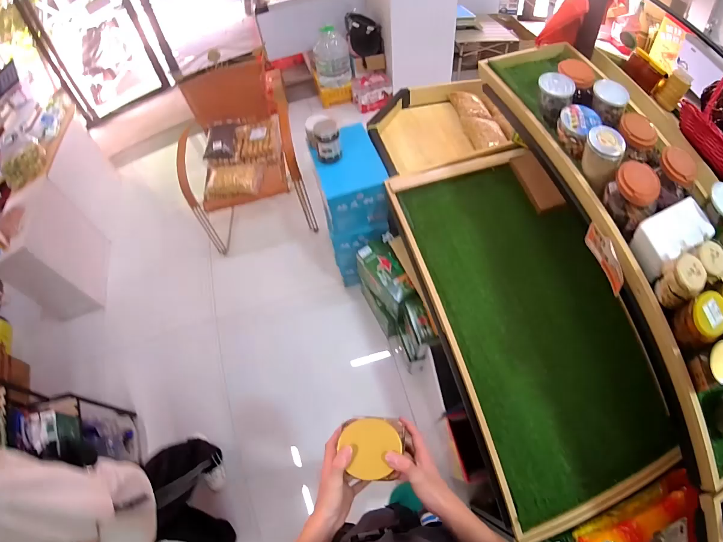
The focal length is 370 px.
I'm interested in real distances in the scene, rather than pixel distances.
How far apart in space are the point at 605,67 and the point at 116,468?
5.727 ft

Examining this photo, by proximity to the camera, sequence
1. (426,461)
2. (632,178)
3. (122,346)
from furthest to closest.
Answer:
(122,346), (632,178), (426,461)

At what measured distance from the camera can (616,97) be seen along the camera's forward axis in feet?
2.02

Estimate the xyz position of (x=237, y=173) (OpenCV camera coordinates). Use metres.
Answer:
(-0.552, -0.440, 1.560)

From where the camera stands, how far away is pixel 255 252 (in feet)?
6.52

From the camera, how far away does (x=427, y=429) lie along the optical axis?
4.898 feet

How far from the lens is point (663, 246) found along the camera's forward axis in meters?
0.53

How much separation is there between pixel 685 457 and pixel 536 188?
964 mm

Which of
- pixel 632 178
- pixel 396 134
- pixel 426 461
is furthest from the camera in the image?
pixel 396 134

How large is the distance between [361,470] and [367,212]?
3.551 feet

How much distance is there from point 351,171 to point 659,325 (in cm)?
109.0

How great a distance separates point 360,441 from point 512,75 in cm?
93.0

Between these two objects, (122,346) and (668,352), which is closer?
(668,352)

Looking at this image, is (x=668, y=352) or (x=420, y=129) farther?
(x=420, y=129)

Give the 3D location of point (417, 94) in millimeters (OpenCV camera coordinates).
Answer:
(261, -833, 1587)

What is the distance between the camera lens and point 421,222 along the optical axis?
1.20m

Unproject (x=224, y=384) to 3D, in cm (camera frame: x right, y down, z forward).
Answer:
(-65.6, 53.5, 162.5)

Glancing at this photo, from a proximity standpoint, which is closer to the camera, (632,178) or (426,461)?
(426,461)

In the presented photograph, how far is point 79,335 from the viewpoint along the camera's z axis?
1.78m

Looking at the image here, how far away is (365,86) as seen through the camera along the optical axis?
2365 mm

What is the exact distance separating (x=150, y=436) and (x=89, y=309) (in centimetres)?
97.0

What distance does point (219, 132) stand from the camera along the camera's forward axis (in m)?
1.62

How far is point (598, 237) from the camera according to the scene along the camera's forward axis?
661 millimetres
